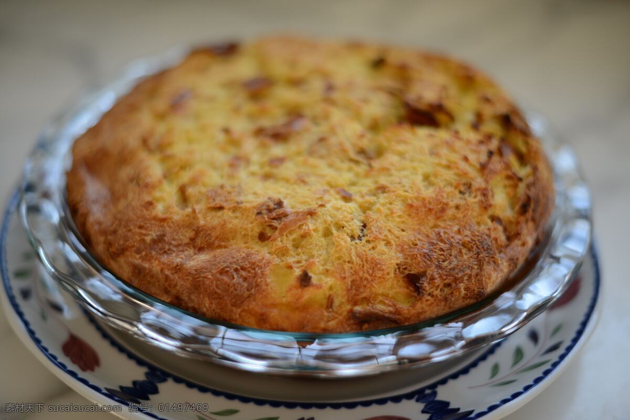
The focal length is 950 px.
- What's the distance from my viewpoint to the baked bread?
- ~44.1 centimeters
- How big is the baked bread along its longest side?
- ~22.7 centimeters
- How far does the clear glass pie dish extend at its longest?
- ~22.8 centimeters
